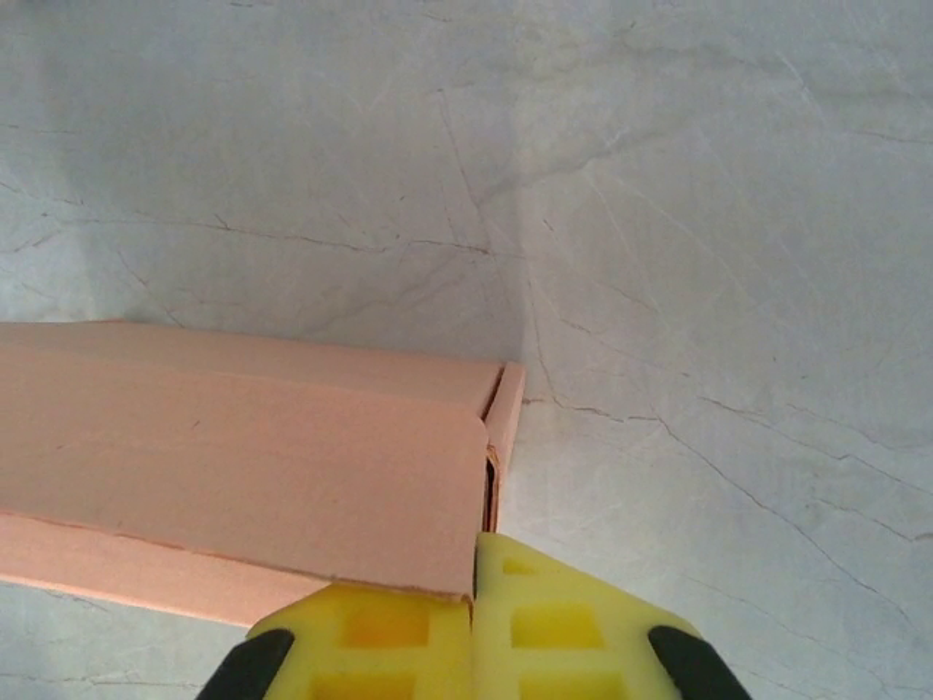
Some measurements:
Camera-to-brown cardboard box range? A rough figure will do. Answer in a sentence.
It's roughly 8 centimetres from the lens.
